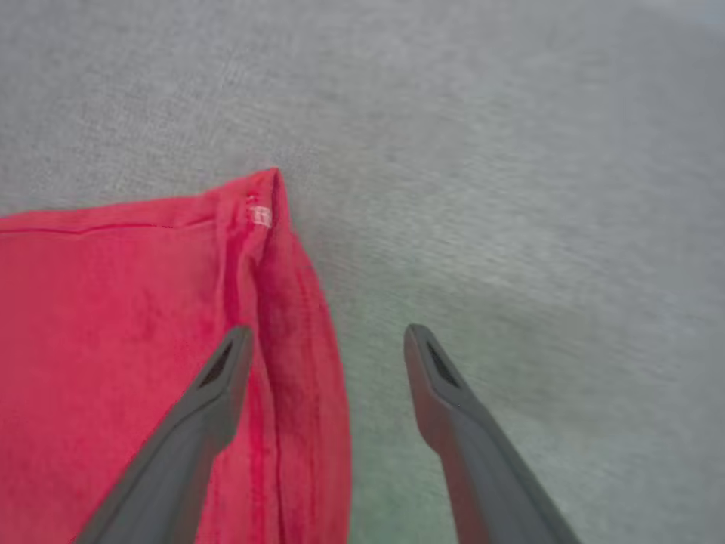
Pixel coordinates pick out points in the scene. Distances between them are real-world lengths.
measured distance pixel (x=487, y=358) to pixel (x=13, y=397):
211 mm
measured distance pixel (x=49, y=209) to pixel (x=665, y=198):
308 mm
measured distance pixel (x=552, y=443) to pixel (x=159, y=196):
208 mm
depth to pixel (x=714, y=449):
187 mm
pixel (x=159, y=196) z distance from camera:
163 mm
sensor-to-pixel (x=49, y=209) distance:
157 mm
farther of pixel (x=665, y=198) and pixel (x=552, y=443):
Pixel (x=665, y=198)
